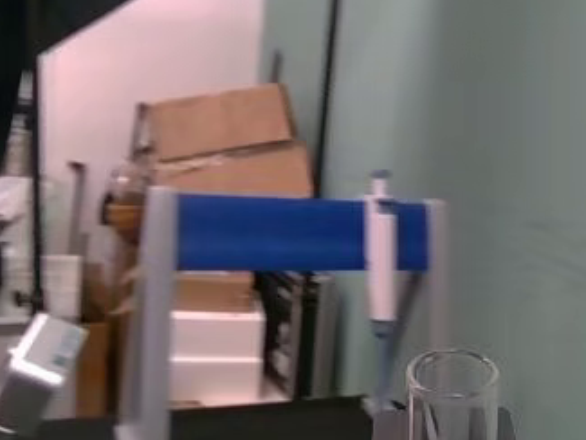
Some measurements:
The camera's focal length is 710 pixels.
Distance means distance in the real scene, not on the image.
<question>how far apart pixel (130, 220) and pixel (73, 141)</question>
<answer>0.66m</answer>
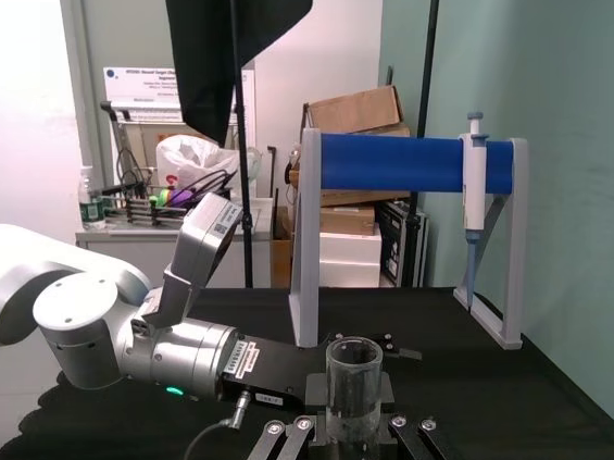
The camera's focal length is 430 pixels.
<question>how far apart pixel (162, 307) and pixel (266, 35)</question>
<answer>0.99m</answer>
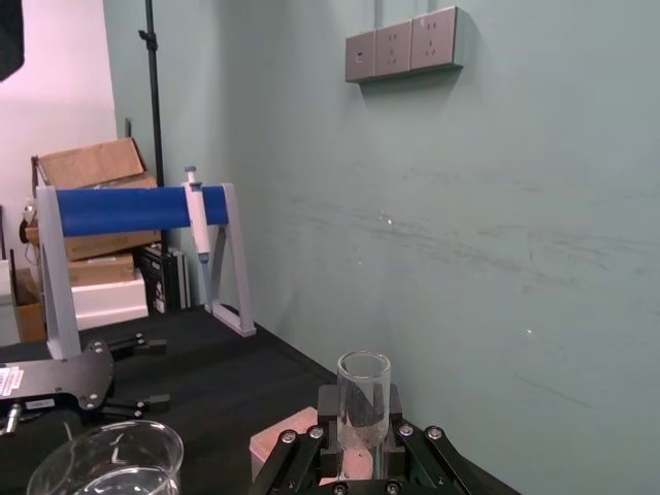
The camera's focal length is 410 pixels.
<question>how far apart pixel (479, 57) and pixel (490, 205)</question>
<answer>0.25m</answer>
